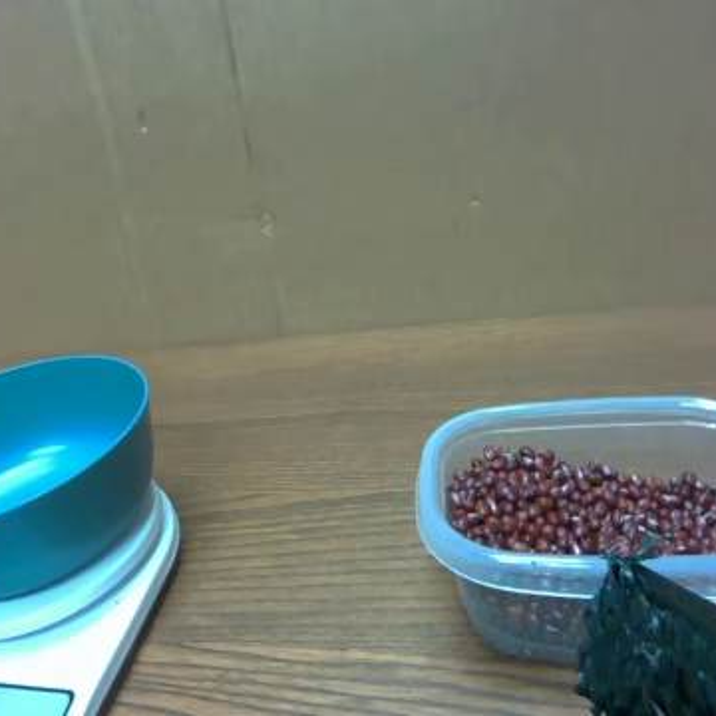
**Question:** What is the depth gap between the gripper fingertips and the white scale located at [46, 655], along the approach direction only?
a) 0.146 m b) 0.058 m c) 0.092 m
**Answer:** a

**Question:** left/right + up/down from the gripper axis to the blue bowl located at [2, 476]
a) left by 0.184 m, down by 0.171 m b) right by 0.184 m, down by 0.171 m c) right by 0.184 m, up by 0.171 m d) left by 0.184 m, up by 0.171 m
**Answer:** a

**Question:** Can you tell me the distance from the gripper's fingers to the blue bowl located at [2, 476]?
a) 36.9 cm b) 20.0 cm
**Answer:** a

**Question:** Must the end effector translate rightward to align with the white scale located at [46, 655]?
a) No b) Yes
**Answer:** a

